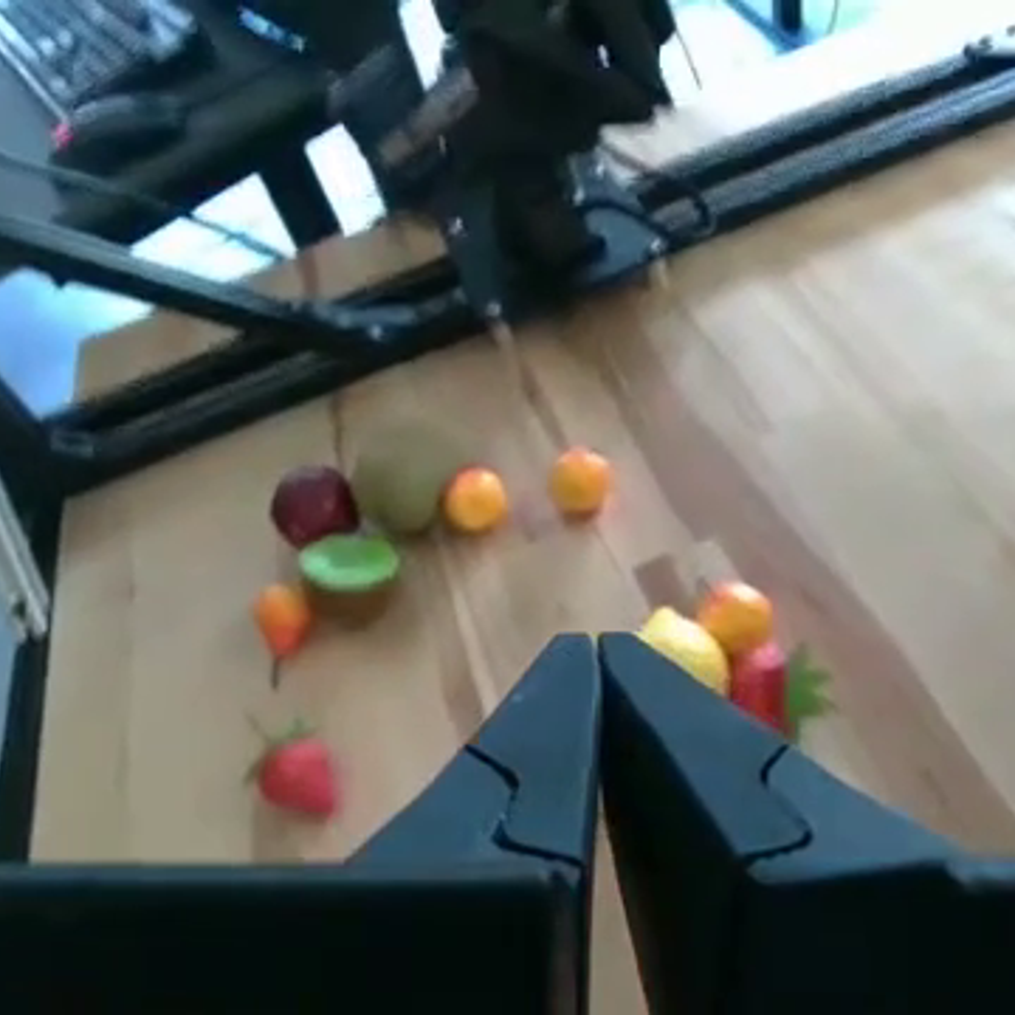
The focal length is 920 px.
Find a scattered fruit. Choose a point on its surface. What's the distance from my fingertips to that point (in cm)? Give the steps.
Where the fingertips would meet: at (608, 662), depth ≈ 10.9 cm
Scattered fruit: at (311, 503), depth ≈ 48.0 cm
Forward = object depth − fingertip depth = 48.0 − 10.9 = 37.1 cm
Right of the fingertips ≈ -12.0 cm
Down from the fingertips ≈ -2.0 cm
Total distance = √(forward² + right² + down²) = √(37.1² + (-12.0)² + (-2.0)²) = 39.0 cm
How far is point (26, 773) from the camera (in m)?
0.462
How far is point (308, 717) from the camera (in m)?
0.440
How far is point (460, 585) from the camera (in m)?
0.466
